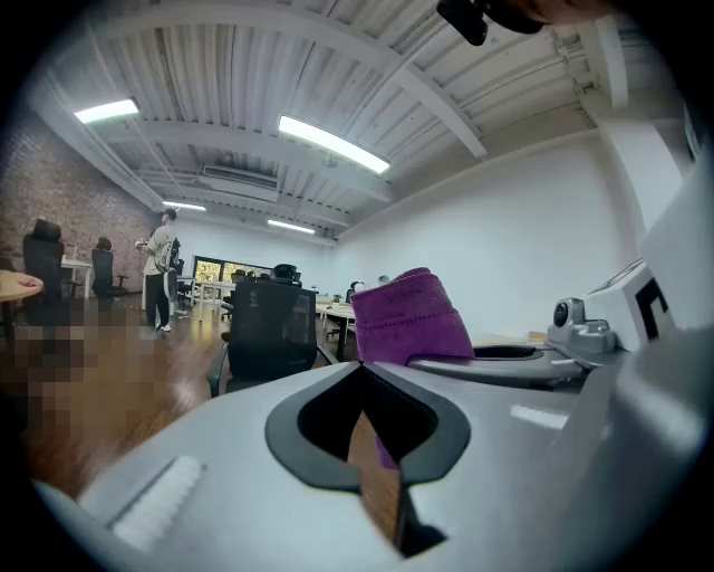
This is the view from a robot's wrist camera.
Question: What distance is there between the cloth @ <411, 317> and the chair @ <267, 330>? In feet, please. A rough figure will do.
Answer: 3 feet

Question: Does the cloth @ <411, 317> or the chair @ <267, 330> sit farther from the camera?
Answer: the chair

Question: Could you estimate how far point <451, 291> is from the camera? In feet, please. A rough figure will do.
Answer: 6 feet

